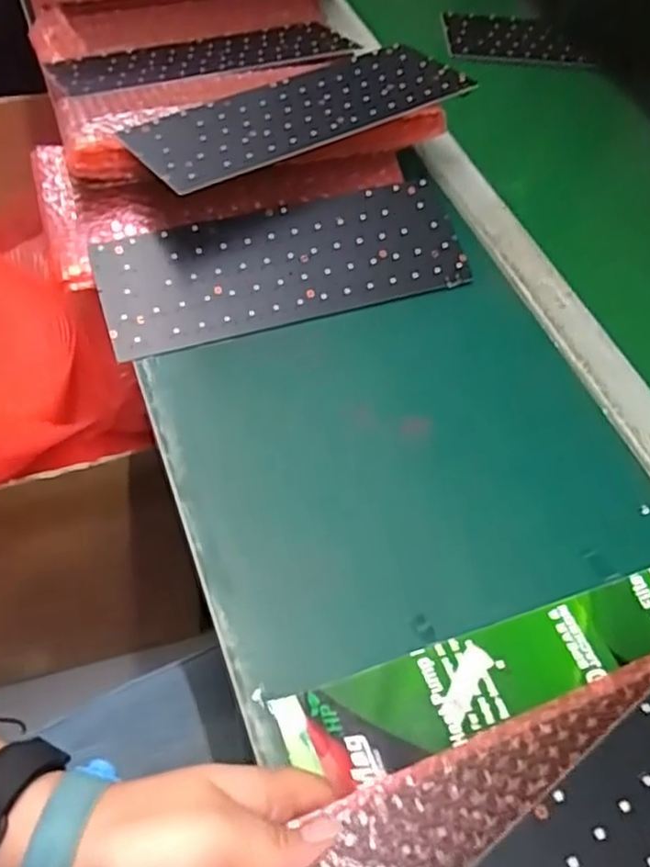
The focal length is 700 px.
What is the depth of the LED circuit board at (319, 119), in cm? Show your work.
Endpoints: (144, 166), (447, 64)
Actual span: about 24.5 cm
Span in pixels = sqrt((447 - 144)^2 + (166 - 64)^2) = 320 px
Depth = focal length * actual span / span in pixels = 700 * 24.5 / 320 = 53.6 cm
